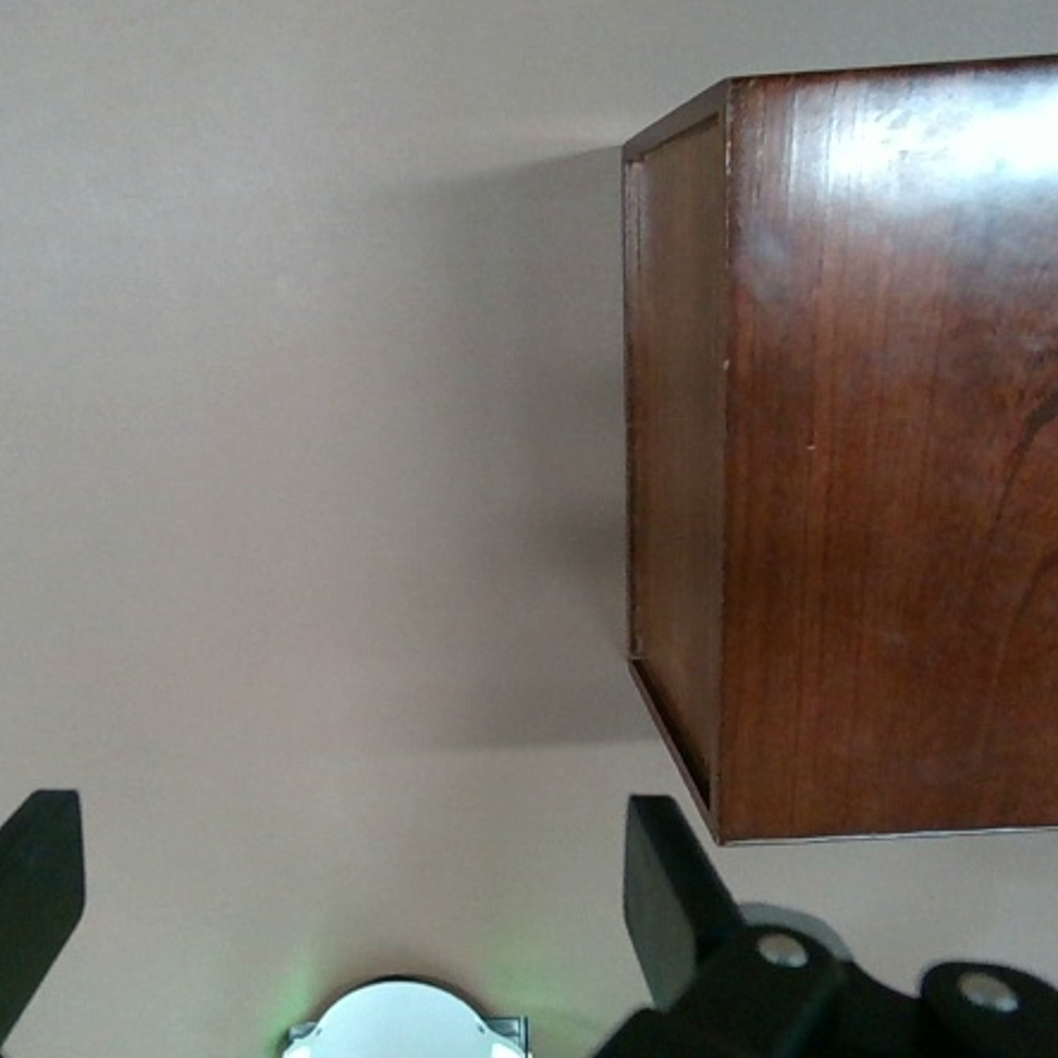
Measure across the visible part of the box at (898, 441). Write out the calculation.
Actual span ~ 33.7 cm
Opposite edges: (893, 69), (905, 831)
Span in the image = sqrt((905 - 893)**2 + (831 - 69)**2) = 762 px
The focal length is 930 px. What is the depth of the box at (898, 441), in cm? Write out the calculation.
Distance = focal length * actual span / span in the image = 930 * 33.7 / 762 = 41.1 cm
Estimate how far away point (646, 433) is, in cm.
55.7
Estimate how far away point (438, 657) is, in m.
0.650
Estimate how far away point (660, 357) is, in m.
0.511
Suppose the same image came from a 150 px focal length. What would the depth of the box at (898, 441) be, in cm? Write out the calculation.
Distance = focal length * actual span / span in the image = 150 * 33.7 / 762 = 6.6 cm
